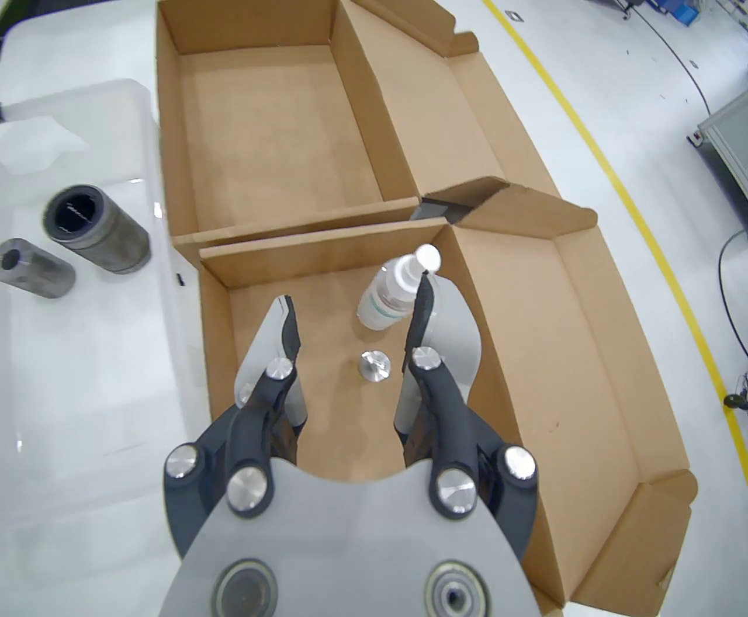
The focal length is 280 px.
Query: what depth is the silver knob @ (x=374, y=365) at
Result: It's 22.4 cm away.
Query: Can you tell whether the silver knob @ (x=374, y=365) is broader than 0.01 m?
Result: yep
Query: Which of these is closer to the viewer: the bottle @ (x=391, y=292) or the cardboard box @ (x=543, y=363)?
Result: The bottle is closest.
